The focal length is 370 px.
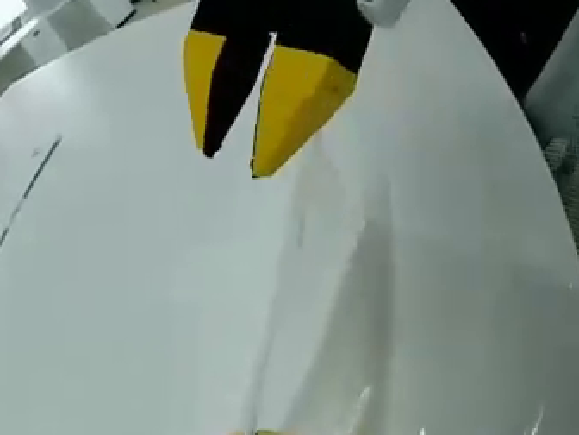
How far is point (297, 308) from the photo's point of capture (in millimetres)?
219

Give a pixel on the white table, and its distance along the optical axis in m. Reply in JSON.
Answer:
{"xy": [78, 366], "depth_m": 0.223}

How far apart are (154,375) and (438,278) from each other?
19.2 centimetres

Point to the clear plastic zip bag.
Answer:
(371, 315)

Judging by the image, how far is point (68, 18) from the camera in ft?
8.763

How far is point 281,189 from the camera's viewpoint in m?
0.281

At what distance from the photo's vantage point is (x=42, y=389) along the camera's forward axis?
0.216m

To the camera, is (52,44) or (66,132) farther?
(52,44)

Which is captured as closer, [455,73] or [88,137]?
[455,73]

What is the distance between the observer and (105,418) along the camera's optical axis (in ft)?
0.638

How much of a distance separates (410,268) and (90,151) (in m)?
0.387

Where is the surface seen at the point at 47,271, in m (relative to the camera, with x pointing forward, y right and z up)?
(0.292, -0.232, -0.047)

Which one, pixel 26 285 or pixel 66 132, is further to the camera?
pixel 66 132

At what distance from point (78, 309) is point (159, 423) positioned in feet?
0.420

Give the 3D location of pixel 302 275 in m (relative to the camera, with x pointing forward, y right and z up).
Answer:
(0.232, 0.009, -0.037)

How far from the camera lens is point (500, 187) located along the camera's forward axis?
237mm

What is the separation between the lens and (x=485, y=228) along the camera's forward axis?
0.221m

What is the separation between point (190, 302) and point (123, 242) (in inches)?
3.82

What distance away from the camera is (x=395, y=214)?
0.800 feet
